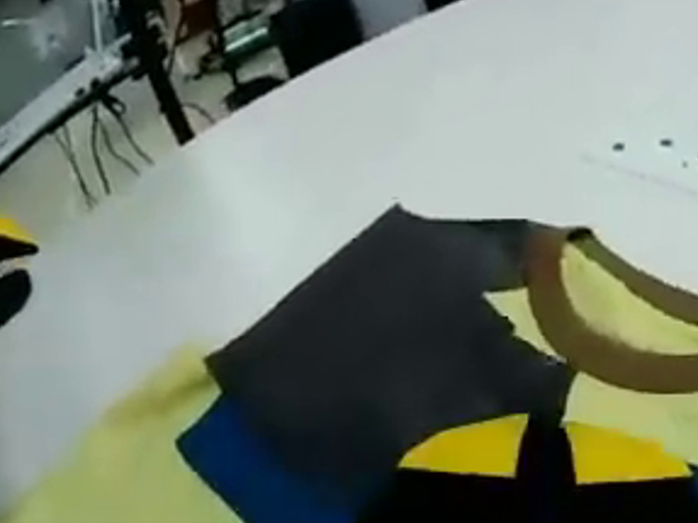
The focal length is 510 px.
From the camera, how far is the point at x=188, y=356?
about 11.6 inches
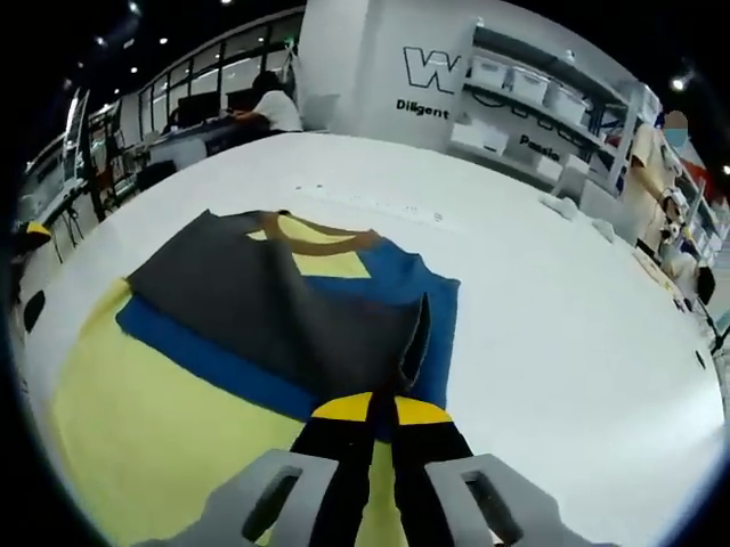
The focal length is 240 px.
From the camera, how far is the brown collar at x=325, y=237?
about 10.0 inches
